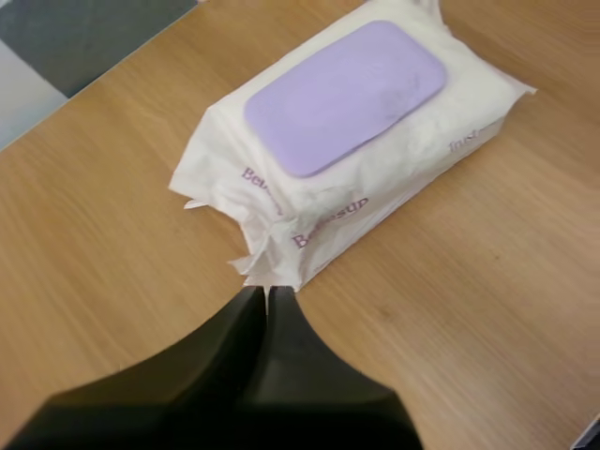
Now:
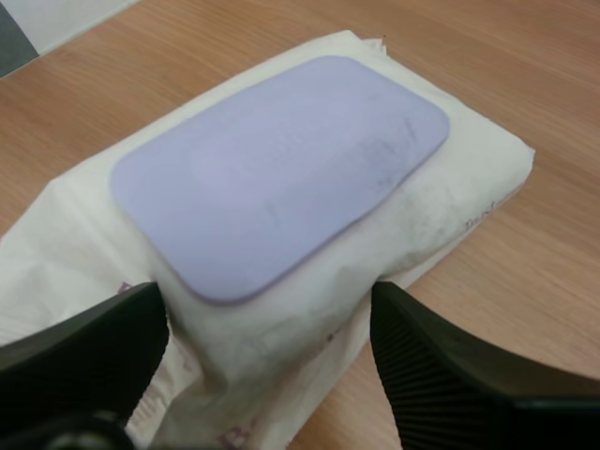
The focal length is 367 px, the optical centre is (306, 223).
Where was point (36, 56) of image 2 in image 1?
[196, 4]
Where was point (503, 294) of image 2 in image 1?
[490, 199]
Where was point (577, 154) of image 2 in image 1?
out of view
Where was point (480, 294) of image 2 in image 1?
[472, 196]
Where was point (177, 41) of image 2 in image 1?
out of view
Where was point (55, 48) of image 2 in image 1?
out of view
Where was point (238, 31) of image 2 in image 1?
out of view
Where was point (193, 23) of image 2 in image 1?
out of view
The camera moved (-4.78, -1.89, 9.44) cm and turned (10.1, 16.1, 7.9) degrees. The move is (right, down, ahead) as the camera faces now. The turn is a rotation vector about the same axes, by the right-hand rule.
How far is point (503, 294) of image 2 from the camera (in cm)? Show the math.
Match in image 1: (490, 199)
Lens distortion: small
Without the rotation = (490, 199) rotated by (-10.1, -16.1, -7.9) degrees = (374, 247)
Disparity in x = 374 - 503 = -129 px
Pixels from centre = 374 - 306 = 68 px
Depth = (focal length × move right - pixels from centre × move ahead) / disparity = (367 × (-4.78) - 68 × 9.44) / (-129) = (-1754.26 - 641.92) / (-129) = -2396.18 / (-129) = 18.6 cm
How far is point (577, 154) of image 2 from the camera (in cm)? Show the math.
Match in image 1: out of view, so can't triangulate
Depth ≈ 23.7 cm
